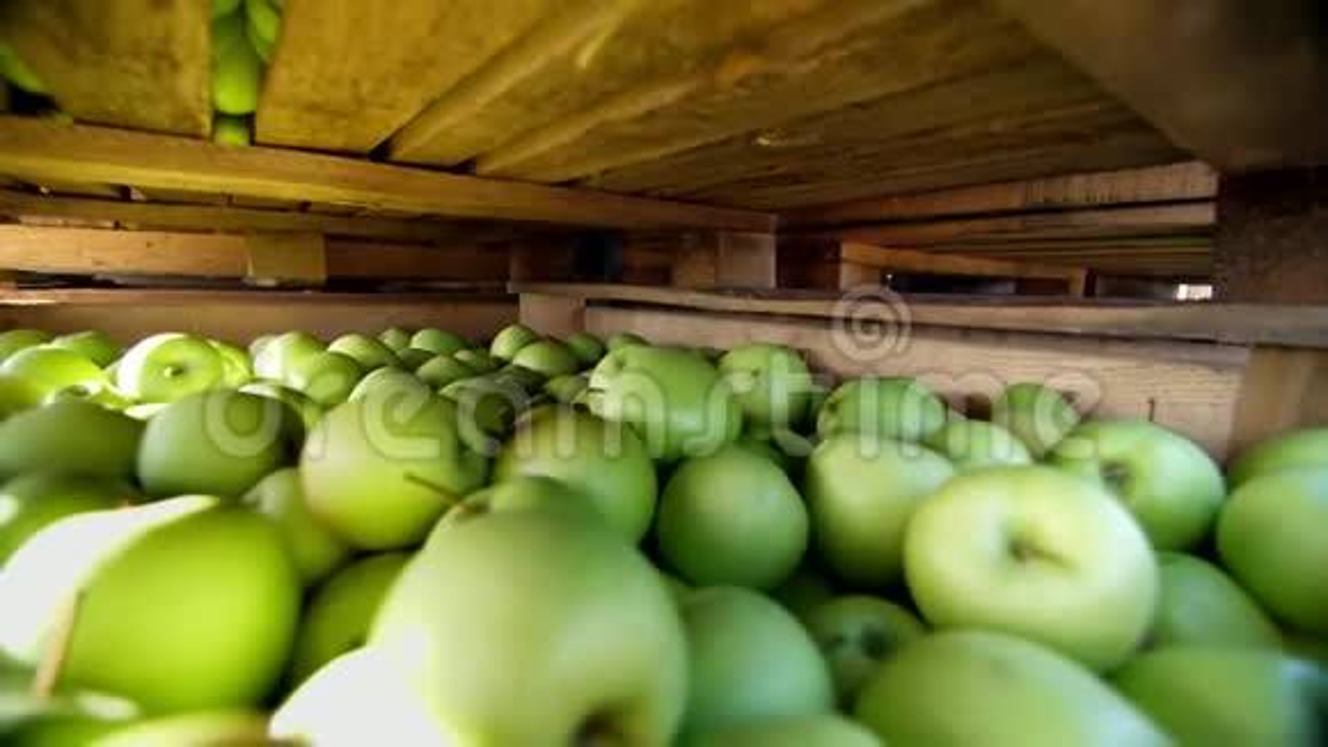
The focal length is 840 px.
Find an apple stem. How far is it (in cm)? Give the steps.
Location: (58, 651)
Opposite edges: (40, 697), (78, 592)
Apparent size = √((78 - 40)² + (697 - 592)²) = 112 px
Physical size ≈ 2.5 cm
Distance from the camera = focal length · physical size / apparent size = 840 · 2.5 / 112 = 18.8 cm
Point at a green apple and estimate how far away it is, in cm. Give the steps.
Location: (1033, 562)
Opposite edges: (910, 525), (1157, 599)
Apparent size = √((1157 - 910)² + (599 - 525)²) = 258 px
Physical size ≈ 7.3 cm
Distance from the camera = focal length · physical size / apparent size = 840 · 7.3 / 258 = 23.8 cm
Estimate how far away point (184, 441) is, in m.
0.297
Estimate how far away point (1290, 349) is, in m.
0.324
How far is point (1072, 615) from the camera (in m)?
0.226
